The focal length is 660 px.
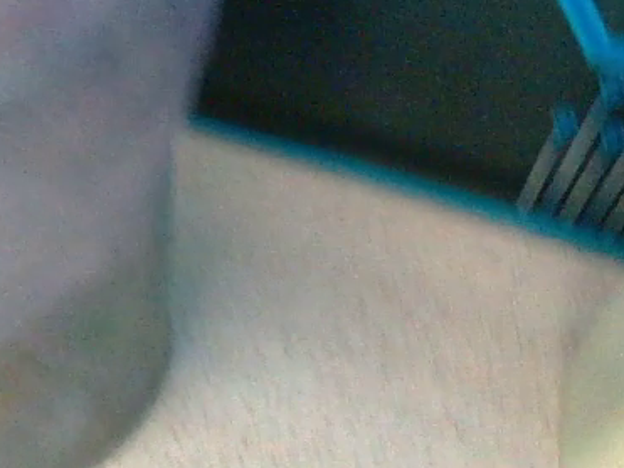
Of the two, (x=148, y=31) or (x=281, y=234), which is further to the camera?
(x=281, y=234)

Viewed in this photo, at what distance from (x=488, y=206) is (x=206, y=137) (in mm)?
246

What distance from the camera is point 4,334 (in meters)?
0.216

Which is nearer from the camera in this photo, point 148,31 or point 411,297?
point 148,31

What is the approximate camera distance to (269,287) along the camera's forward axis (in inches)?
18.50

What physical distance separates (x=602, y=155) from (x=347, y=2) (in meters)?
0.224

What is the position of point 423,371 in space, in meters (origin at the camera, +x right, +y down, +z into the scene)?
(0.075, 0.092, 0.439)

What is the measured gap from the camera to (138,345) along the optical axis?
13.19 inches

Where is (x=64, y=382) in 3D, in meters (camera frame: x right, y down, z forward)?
(-0.109, 0.066, 0.287)

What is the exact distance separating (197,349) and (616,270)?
0.334 metres

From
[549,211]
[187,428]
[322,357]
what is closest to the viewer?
[187,428]

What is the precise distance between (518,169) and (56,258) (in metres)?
0.414

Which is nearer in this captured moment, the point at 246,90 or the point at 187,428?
the point at 187,428

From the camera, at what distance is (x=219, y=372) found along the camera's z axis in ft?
1.380

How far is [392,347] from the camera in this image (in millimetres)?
449

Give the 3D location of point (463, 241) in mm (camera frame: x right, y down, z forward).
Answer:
(120, 6, 523)

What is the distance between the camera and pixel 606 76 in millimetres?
457

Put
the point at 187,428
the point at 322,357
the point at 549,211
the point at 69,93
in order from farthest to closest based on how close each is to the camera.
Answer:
the point at 549,211, the point at 322,357, the point at 187,428, the point at 69,93

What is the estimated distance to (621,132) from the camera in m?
0.483

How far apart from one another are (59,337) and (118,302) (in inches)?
1.23

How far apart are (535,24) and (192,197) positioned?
27.9 centimetres

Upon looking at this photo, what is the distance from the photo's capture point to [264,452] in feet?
1.280

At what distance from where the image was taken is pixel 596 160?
0.506 metres
